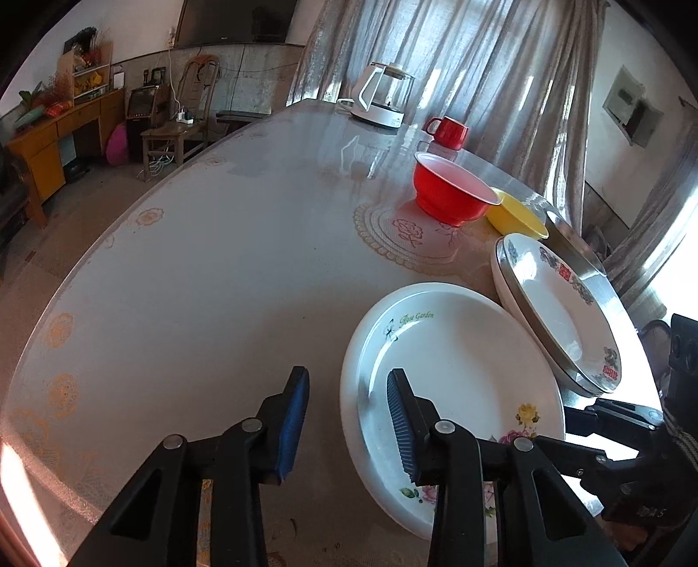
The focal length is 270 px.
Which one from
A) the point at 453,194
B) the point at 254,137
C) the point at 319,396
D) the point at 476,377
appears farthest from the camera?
the point at 254,137

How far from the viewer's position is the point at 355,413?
0.329 ft

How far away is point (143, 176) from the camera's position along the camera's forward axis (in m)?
1.49

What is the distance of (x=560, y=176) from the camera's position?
134.2cm

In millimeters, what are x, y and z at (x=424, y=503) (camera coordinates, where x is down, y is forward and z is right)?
(92, 96, 36)

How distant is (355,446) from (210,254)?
152mm

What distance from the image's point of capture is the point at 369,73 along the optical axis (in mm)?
429

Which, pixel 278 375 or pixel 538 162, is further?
pixel 538 162

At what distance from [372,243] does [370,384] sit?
131mm

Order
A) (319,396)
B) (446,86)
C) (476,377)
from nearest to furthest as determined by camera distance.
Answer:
(319,396), (476,377), (446,86)

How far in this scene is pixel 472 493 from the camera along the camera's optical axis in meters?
0.05

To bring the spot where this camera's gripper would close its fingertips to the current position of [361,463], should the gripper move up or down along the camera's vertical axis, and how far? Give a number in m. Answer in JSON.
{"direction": "down", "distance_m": 0.026}

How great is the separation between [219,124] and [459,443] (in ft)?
7.53

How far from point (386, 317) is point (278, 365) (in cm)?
6.1

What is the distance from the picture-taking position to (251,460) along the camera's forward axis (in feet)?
0.21

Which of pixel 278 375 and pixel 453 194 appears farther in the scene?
pixel 453 194

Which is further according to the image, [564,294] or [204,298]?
[564,294]

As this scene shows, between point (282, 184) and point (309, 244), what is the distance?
9.8cm

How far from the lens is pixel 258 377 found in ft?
0.41

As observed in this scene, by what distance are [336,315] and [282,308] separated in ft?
0.11

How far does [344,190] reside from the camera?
0.881 ft

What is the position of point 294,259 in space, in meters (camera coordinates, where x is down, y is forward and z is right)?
(-0.032, 0.184, -0.037)

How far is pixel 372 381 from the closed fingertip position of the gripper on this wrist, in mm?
14

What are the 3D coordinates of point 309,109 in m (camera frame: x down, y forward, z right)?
(-0.474, 0.523, -0.090)

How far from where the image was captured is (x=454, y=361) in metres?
0.16

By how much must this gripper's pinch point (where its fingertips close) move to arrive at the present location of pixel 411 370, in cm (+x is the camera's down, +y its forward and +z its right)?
(0.3, 1.5, 3.7)

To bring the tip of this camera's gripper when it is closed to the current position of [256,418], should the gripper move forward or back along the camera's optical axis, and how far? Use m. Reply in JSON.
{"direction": "back", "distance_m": 0.048}
